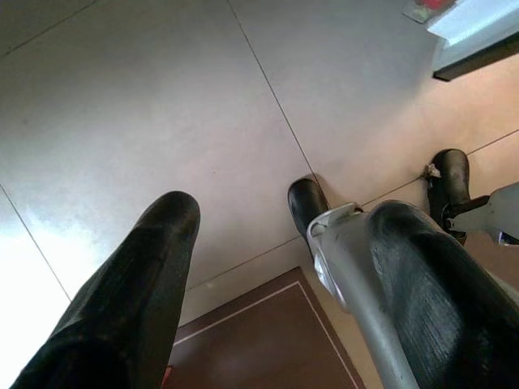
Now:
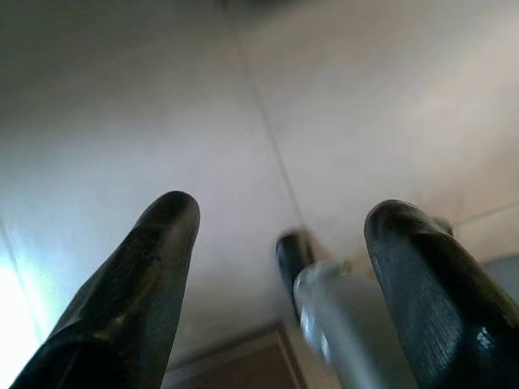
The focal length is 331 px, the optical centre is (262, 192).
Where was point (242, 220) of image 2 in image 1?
[250, 173]
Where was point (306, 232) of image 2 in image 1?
[316, 180]
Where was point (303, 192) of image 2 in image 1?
[309, 138]
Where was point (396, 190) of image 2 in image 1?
[405, 125]
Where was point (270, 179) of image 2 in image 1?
[274, 128]
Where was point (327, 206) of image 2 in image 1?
[335, 149]
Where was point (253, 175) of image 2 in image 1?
[256, 126]
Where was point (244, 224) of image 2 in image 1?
[252, 176]
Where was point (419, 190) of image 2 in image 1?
[430, 123]
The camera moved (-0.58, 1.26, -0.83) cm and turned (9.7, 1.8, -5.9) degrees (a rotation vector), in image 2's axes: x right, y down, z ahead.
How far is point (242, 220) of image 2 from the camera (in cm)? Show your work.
Same point in image 1: (250, 173)
Lens distortion: small
With the camera's turn undone = (250, 173) rotated by (-9.7, -1.8, 5.9) degrees = (239, 227)
Shift in y = 227 - 220 = 7 px, too small to triangulate
Depth ~ 65.9 cm
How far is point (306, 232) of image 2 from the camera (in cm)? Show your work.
Same point in image 1: (316, 180)
Lens distortion: small
With the camera's turn undone = (316, 180) rotated by (-9.7, -1.8, 5.9) degrees = (304, 241)
Shift in y = 241 - 232 = 9 px, too small to triangulate
Depth ~ 65.5 cm
